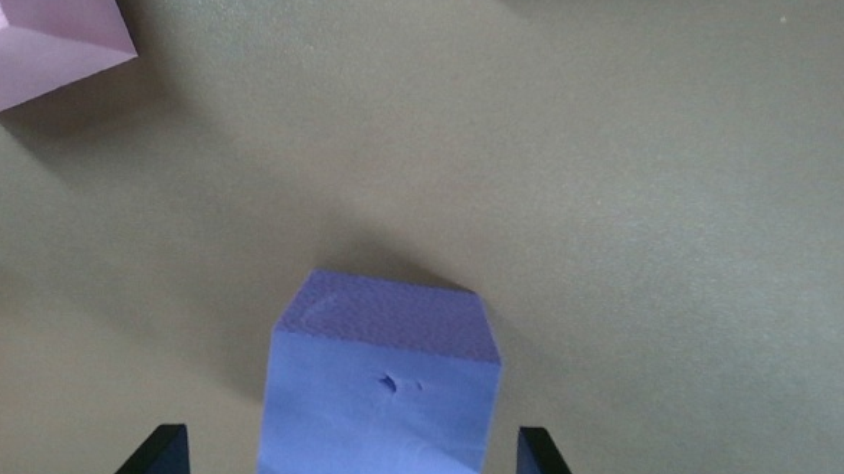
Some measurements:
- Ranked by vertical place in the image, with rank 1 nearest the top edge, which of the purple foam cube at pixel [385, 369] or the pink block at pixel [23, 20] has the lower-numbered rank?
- the pink block
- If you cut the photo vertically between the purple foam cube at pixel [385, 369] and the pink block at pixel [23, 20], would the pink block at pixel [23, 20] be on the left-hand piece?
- yes
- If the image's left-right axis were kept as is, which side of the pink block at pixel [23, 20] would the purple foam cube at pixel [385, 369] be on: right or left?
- right
